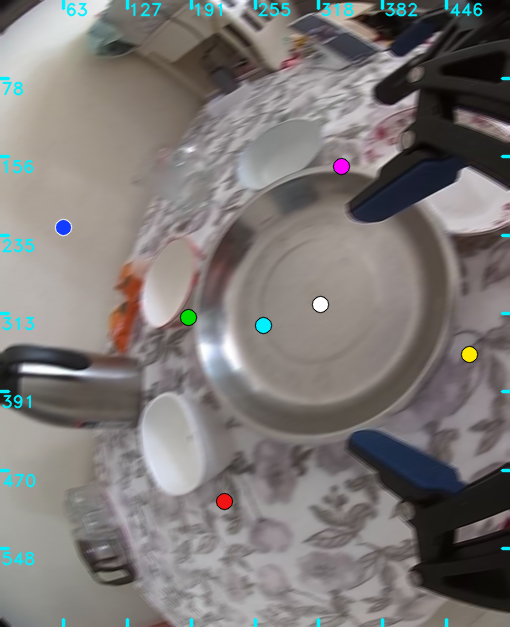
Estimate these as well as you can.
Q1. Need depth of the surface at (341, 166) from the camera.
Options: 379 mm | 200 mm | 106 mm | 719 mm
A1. 200 mm

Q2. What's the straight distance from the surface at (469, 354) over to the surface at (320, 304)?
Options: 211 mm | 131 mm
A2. 131 mm

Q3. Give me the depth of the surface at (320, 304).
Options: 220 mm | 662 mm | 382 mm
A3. 220 mm

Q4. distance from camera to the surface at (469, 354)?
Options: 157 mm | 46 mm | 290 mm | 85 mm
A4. 157 mm

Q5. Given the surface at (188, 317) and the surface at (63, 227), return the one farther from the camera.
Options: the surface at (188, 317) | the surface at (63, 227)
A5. the surface at (63, 227)

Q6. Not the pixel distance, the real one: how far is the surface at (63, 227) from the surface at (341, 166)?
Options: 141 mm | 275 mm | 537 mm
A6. 537 mm

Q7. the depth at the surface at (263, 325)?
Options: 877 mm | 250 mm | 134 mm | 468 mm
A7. 250 mm

